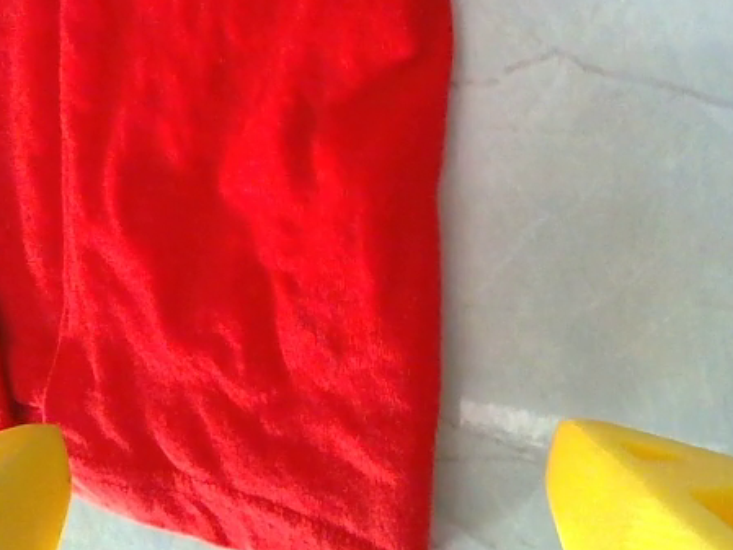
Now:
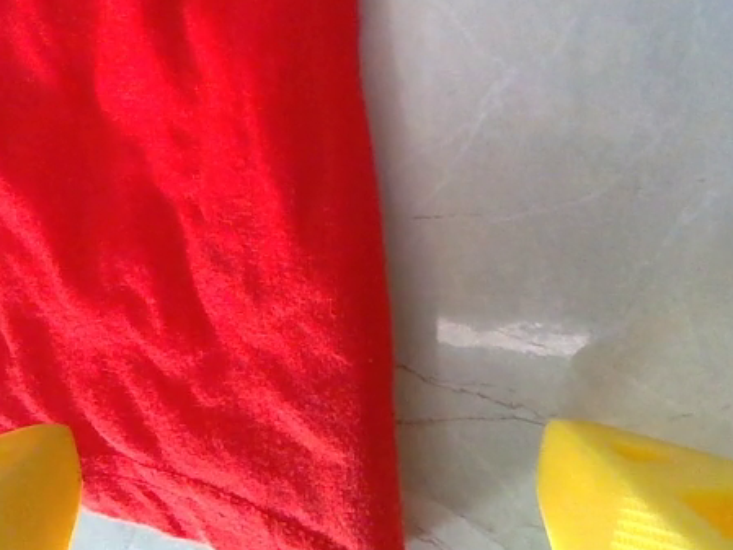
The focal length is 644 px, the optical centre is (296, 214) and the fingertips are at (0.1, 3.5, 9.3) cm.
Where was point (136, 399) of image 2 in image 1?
[207, 425]
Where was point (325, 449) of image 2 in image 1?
[379, 472]
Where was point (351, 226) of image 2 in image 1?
[422, 308]
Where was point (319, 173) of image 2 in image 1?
[403, 268]
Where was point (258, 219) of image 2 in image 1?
[350, 295]
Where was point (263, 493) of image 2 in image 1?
[317, 507]
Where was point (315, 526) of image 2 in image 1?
[361, 533]
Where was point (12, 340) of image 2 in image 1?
[98, 368]
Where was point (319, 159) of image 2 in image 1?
[404, 258]
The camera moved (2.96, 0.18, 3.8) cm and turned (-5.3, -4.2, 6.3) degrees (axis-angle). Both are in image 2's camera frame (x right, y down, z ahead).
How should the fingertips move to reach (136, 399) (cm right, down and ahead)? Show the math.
In image 1: (207, 425)
Lens distortion: small
With the camera's turn undone = (207, 425) rotated by (5.3, 4.2, -6.3) degrees = (276, 365)
Parallax in x = 276 - 136 = 140 px
Pixels from centre = 276 - 296 = -20 px
Depth = (focal length × move right - pixels from centre × move ahead) / parallax = (644 × 2.96 - (-20) × 3.8) / 140 = (1906.24 - (-76)) / 140 = 1982.24 / 140 = 14.2 cm
Right of the camera = (x - centre x) × depth / focal length = (136 - 296) × 14.2 / 644 = -3.5 cm
Down from the camera = (y - centre y) × depth / focal length = (399 - 214) × 14.2 / 644 = 4.1 cm
Offset = (right, down, depth) - fingertips = (-3.5, 4.1, 14.2) - (0.1, 3.5, 9.3) = (-3.6, 0.6, 4.9) cm
Between the fingers? no
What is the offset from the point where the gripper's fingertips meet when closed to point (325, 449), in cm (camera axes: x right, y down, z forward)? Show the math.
In image 1: (379, 472)
Lens distortion: small
With the camera's turn undone = (379, 472) rotated by (5.3, 4.2, -6.3) degrees = (448, 395)
Parallax in x = 448 - 325 = 123 px
Pixels from centre = 448 - 296 = 152 px
Depth = (focal length × move right - pixels from centre × move ahead) / parallax = (644 × 2.96 - 152 × 3.8) / 123 = (1906.24 - 577.6) / 123 = 1328.64 / 123 = 10.8 cm
Right of the camera = (x - centre x) × depth / focal length = (325 - 296) × 10.8 / 644 = 0.5 cm
Down from the camera = (y - centre y) × depth / focal length = (449 - 214) × 10.8 / 644 = 3.9 cm
Offset = (right, down, depth) - fingertips = (0.5, 3.9, 10.8) - (0.1, 3.5, 9.3) = (0.4, 0.4, 1.5) cm
Between the fingers? maybe
